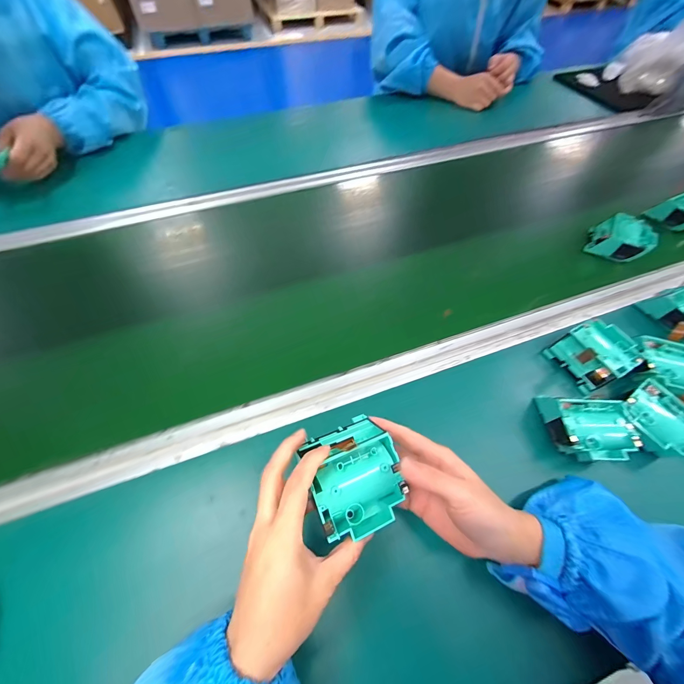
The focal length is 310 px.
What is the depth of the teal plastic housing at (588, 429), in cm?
34.2
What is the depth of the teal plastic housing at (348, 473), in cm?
25.0
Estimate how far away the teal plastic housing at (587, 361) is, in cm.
39.6
